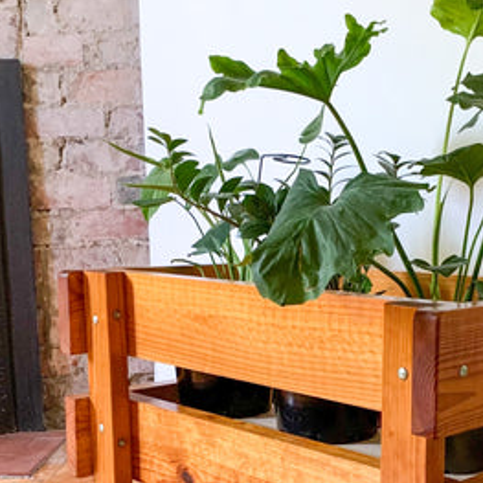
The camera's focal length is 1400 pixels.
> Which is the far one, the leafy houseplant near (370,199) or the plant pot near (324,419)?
The plant pot lies farther out.
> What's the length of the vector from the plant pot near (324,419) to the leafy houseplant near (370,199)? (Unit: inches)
The distance is about 17.3 inches.
